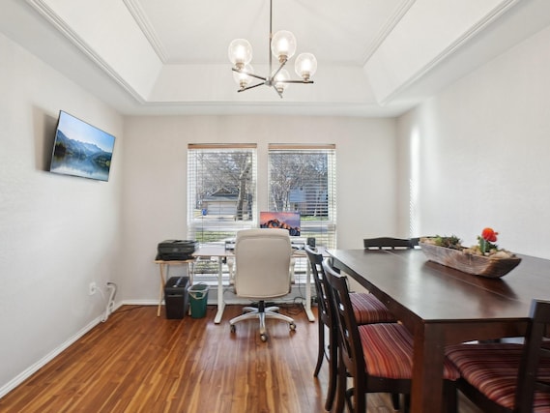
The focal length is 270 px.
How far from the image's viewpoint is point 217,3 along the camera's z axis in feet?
6.96

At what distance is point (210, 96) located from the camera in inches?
119

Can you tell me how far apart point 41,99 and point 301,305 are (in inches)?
131

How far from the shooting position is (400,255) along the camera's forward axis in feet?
6.48

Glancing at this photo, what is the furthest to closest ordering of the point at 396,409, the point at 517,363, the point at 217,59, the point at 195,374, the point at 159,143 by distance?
the point at 159,143, the point at 217,59, the point at 195,374, the point at 396,409, the point at 517,363

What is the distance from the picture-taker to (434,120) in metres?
2.89

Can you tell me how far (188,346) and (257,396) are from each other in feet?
3.04

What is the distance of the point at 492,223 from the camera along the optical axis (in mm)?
2200

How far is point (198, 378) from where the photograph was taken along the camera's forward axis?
2008mm

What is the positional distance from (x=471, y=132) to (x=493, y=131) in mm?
216

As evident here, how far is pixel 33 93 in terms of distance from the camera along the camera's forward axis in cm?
207

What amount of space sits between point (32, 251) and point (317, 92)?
302 centimetres

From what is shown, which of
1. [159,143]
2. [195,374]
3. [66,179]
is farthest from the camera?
[159,143]

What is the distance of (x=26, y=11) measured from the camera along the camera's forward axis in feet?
5.28

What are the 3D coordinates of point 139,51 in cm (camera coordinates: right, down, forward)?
(-126, -144, 253)

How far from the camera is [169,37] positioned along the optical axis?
2.52 meters

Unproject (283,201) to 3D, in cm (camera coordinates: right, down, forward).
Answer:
(11, -6, 360)

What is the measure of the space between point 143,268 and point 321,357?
2.50m

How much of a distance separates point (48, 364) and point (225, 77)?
3.09 metres

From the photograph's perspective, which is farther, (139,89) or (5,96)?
(139,89)

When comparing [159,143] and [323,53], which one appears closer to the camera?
[323,53]

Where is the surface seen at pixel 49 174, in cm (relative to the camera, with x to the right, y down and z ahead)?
(-186, -26, 223)
